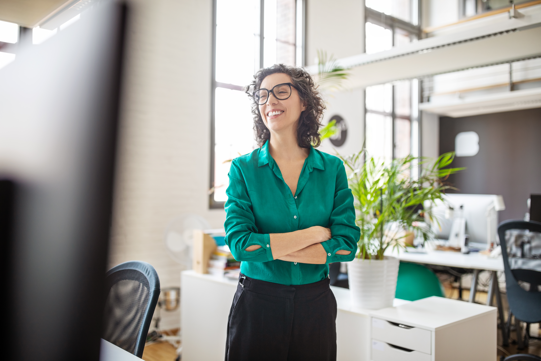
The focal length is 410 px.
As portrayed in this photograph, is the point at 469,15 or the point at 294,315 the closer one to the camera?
the point at 294,315

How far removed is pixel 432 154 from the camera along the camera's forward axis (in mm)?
7953

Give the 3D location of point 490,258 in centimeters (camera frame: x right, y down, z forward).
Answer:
(187, 66, 349)

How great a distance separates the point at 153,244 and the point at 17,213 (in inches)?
140

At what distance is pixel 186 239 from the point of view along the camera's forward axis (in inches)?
139

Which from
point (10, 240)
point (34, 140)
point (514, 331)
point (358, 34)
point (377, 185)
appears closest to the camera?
point (10, 240)

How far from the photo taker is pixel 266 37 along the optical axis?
5.30m

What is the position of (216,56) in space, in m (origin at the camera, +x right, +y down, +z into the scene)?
(-0.61, -1.40, 4.62)

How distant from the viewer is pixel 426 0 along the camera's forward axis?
7.96 meters

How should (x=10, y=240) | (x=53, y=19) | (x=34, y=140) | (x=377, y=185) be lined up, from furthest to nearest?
(x=34, y=140) → (x=377, y=185) → (x=53, y=19) → (x=10, y=240)

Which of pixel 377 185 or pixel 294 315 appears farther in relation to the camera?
pixel 377 185

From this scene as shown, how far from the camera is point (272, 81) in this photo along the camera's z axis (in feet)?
4.78

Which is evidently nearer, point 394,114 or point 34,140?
point 34,140

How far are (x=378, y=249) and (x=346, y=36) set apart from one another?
15.7 feet

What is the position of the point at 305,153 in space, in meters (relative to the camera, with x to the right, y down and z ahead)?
(0.13, -0.10, 1.54)

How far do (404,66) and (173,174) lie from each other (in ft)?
8.22

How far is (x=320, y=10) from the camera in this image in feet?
19.1

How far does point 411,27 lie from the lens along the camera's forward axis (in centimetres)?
761

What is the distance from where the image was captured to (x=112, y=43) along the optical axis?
3273 millimetres

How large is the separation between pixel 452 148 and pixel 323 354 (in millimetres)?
7317

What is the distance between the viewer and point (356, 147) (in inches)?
254

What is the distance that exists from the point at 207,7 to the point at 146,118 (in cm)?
145

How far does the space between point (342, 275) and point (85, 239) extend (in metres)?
3.41
